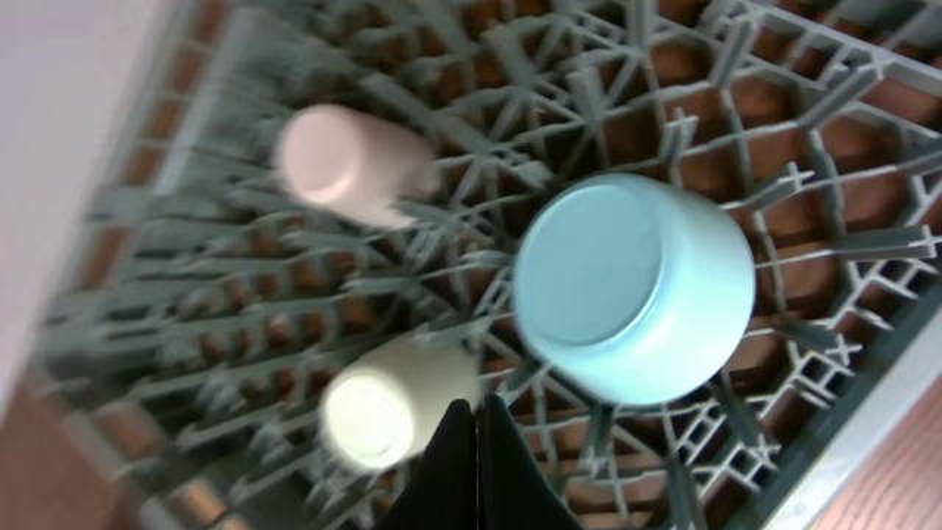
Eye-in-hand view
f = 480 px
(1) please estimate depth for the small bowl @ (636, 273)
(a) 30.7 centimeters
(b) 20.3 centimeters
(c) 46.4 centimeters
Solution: b
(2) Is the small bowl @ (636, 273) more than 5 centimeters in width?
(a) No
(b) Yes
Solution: b
